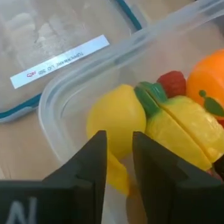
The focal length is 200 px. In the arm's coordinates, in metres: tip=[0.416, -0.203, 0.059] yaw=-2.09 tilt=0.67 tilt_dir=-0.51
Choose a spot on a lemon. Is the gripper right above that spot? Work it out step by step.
Lemon: pixel (117, 118)
Spot straight below the gripper: (117, 152)
Gap right in the picture ≈ 0.000 m
Gap up in the picture ≈ 0.022 m
Picture right, in the arm's axes = (cos(yaw), sin(yaw)) = (cos(-2.09), sin(-2.09)) = (-0.496, -0.868)
Picture up, in the arm's axes = (-sin(yaw), cos(yaw)) = (0.868, -0.496)
Move = gap right * picture right + gap up * picture up = 0.000 * (-0.496, -0.868) + 0.022 * (0.868, -0.496) = (0.019, -0.011) m
Target = tip + move = (0.416, -0.203) + (0.019, -0.011) = (0.435, -0.214) m
Length of the move = sqrt(0.019^2 + (-0.011)^2) = 0.022 m
Lined up (within 0.02 m)? 0.022 >= 0.02, so no
